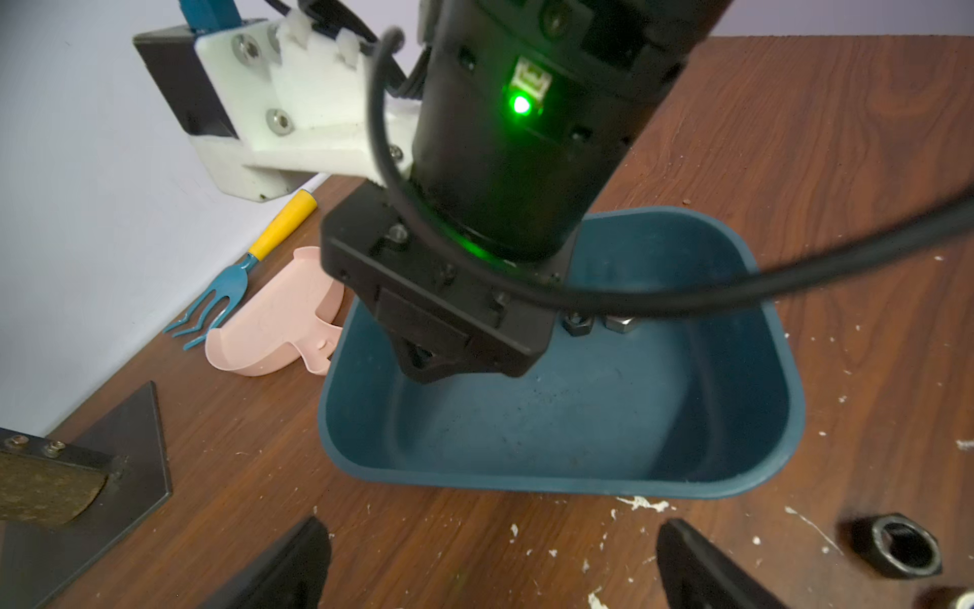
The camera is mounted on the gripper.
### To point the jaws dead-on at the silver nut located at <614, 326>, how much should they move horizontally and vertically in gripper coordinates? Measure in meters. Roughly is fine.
Right: 0.09m and down: 0.02m

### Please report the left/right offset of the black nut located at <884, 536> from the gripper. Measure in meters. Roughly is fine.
Right: 0.19m

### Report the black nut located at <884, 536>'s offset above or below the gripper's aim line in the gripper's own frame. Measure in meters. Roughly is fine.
Down: 0.06m

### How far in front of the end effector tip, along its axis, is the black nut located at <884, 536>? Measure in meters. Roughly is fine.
0.04m

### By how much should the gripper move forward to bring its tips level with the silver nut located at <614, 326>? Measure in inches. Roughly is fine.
6in

